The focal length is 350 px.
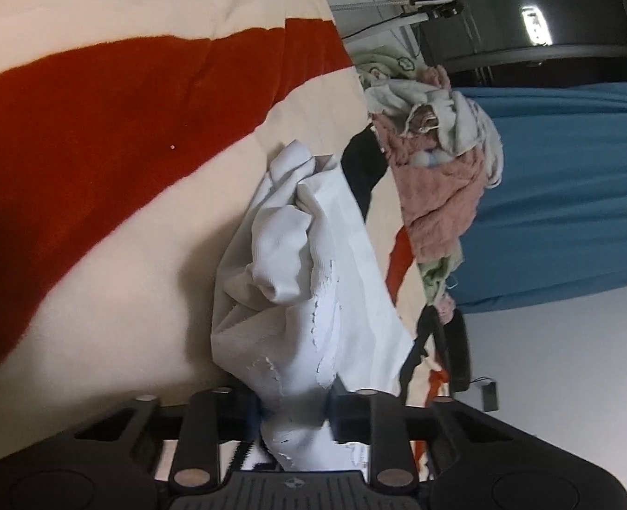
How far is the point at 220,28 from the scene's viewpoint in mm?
209

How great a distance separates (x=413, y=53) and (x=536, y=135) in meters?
0.720

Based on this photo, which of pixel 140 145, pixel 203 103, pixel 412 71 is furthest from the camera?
pixel 412 71

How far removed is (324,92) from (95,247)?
389 millimetres

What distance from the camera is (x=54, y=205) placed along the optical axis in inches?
3.74

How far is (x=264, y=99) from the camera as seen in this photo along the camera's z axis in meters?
0.256

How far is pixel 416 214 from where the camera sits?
47.55 inches

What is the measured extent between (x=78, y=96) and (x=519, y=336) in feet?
7.490

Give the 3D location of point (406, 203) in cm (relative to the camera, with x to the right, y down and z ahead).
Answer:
(31.3, -17.6, 114.0)

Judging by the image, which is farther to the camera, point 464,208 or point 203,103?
point 464,208

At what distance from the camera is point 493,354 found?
1843 millimetres

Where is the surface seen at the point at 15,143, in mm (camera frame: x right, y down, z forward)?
(-98, -41, 80)

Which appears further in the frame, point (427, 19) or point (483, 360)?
point (483, 360)

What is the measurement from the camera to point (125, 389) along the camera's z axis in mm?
111

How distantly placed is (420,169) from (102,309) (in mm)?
1153

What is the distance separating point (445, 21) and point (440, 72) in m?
0.472

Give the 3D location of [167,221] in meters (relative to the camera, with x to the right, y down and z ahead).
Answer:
(-0.065, -0.016, 0.146)

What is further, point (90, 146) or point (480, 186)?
point (480, 186)

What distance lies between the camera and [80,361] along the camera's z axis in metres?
0.098

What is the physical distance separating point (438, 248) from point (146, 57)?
1328 millimetres

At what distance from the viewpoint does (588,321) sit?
165.4cm

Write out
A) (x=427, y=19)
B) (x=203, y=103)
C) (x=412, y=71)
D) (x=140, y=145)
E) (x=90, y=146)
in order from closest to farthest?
(x=90, y=146), (x=140, y=145), (x=203, y=103), (x=427, y=19), (x=412, y=71)

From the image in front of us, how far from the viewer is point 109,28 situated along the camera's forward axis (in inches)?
4.61
